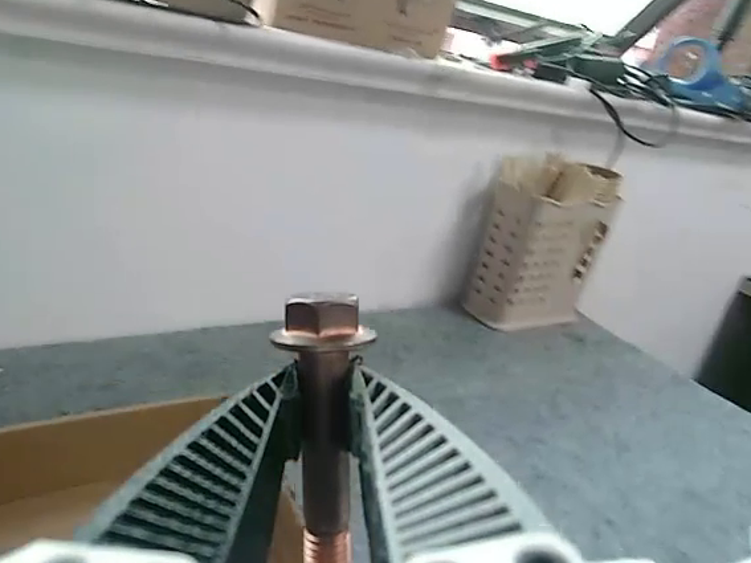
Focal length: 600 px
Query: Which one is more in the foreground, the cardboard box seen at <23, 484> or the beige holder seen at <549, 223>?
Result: Going with the cardboard box.
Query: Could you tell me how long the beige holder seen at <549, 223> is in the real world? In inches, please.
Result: About 7.7 inches, I think.
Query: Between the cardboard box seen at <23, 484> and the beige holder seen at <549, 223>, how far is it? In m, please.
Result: Around 0.540 metres.
